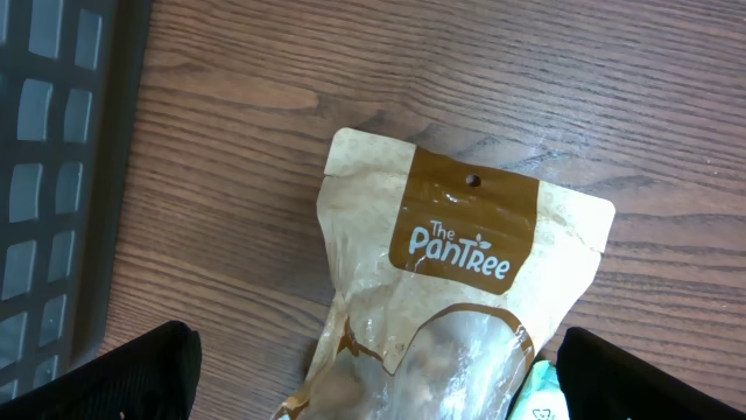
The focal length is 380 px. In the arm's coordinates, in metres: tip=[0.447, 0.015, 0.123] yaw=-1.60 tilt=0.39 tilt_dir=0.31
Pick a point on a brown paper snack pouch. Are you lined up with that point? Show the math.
Brown paper snack pouch: pixel (467, 243)
Spot straight below the gripper: (397, 264)
Offset right in the image ≈ 0.034 m
Offset up in the image ≈ 0.010 m
Image right, in the arm's axes = (cos(yaw), sin(yaw)) = (cos(-1.60), sin(-1.60)) = (-0.029, -1.000)
Image up, in the arm's axes = (-sin(yaw), cos(yaw)) = (1.000, -0.029)
Move = offset right × image right + offset up × image up = 0.034 × (-0.029, -1.000) + 0.010 × (1.000, -0.029) = (0.009, -0.034) m
Goal = tip + move = (0.447, 0.015) + (0.009, -0.034) = (0.456, -0.019) m
Length of the move = √(0.009² + (-0.034)²) = 0.035 m
Lined up (within 0.02 m)? 0.035 ≥ 0.02, so no
